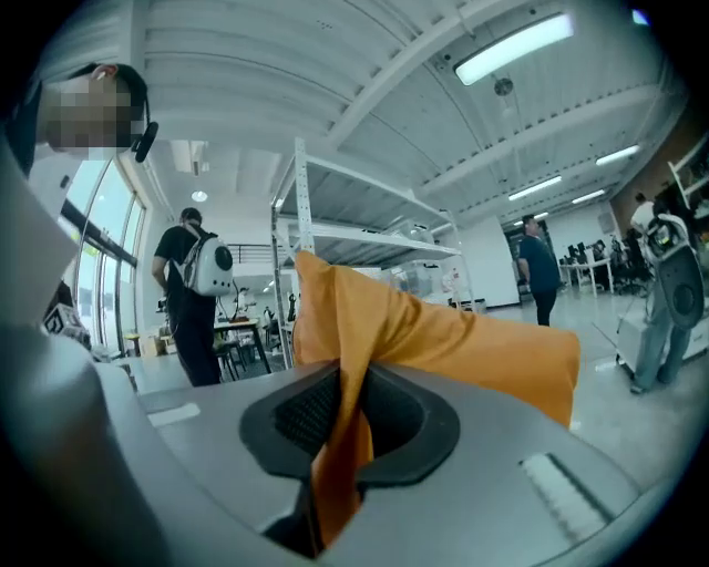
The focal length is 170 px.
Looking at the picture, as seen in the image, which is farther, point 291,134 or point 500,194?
point 500,194

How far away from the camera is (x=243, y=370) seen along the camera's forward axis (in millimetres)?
2094

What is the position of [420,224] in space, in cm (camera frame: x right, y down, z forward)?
(66.4, -51.1, 156.1)

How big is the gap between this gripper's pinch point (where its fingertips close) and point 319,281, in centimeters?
5.7

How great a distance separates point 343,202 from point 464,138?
2.078 metres

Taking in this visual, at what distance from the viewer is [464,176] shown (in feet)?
7.213

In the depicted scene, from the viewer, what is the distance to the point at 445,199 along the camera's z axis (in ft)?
10.511

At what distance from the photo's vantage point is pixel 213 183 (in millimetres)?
3906

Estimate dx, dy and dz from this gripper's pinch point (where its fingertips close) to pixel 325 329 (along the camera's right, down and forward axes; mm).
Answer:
(-14, -13, 13)

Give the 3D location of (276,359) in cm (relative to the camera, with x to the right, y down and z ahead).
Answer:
(-140.0, 152.4, 269.3)

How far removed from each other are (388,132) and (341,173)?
1.381 m

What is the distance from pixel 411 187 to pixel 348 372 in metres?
2.989

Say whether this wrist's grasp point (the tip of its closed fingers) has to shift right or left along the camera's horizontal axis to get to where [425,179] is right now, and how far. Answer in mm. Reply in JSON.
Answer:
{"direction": "right", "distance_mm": 1276}

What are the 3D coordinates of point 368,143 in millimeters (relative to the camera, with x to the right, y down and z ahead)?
(180, -1617, 1730)

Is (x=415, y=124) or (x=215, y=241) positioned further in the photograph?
(x=415, y=124)

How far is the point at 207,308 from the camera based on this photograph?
1010 millimetres

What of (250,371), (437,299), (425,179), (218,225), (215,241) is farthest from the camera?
(218,225)

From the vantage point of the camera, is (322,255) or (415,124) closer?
(322,255)

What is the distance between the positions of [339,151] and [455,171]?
76.85 inches

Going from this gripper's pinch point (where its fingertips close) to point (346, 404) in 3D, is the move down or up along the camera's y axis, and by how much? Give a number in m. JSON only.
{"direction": "down", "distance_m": 0.032}

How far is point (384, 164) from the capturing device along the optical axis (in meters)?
2.145

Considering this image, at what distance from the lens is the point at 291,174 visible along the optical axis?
0.868 m

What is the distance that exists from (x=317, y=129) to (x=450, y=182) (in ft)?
7.340

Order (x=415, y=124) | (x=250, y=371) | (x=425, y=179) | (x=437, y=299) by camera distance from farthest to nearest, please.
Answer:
(x=425, y=179), (x=250, y=371), (x=415, y=124), (x=437, y=299)

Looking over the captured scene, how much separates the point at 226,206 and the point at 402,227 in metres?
6.396

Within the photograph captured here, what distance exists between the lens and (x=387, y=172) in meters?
2.256

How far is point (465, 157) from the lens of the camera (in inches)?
78.56
